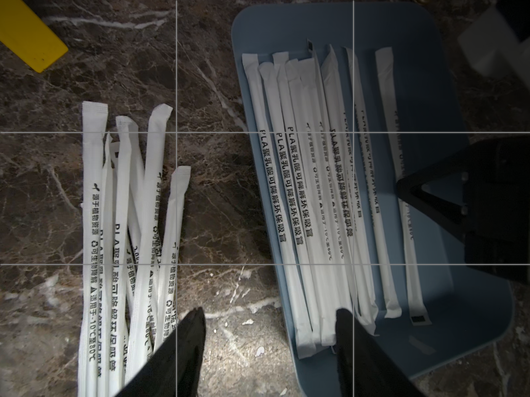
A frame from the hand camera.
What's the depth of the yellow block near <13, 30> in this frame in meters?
0.155 m.
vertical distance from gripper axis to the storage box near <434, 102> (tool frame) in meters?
Up by 0.064 m.
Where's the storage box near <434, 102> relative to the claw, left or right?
Right.
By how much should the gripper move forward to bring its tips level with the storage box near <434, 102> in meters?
0.158 m.
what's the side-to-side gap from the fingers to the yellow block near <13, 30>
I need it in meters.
Left by 0.176 m.
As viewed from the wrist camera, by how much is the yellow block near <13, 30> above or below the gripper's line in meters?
Up by 0.113 m.
